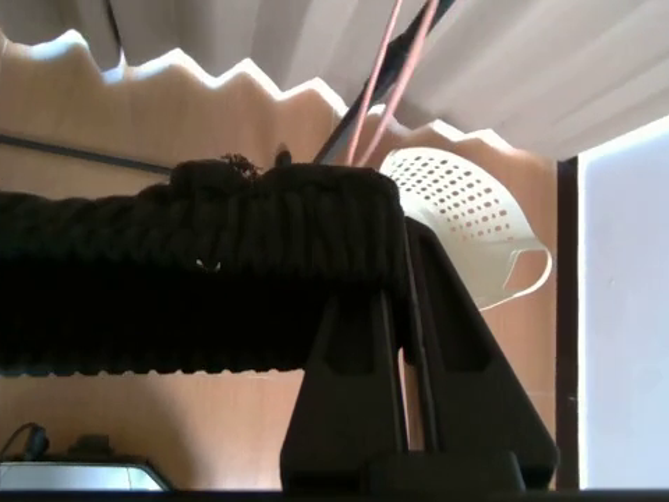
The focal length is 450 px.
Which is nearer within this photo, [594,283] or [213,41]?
[213,41]

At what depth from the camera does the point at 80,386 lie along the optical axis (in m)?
1.061

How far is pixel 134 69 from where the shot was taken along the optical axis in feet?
3.973

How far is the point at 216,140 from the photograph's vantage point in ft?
4.085

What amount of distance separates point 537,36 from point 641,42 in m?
0.221

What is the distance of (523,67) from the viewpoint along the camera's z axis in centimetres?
106.3

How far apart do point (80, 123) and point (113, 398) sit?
2.221ft

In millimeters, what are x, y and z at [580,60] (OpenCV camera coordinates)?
(565, -437, 1011)

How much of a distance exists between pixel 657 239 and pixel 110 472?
1.391 m

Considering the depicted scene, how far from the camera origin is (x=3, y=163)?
3.592 ft

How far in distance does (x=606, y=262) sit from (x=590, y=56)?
62.8cm

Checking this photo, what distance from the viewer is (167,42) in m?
1.141

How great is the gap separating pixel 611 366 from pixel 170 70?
4.859ft

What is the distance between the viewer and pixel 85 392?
106.4 centimetres

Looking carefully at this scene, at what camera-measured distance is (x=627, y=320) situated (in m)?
1.231

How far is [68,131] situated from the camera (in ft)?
3.753

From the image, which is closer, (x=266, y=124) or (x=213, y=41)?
(x=213, y=41)

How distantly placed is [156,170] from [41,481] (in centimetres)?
71.6

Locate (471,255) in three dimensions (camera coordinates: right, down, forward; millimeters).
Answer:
(377, 14, 1227)

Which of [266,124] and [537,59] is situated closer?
[537,59]

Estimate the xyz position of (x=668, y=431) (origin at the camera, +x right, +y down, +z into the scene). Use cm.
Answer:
(83.1, 44.9, 107.9)
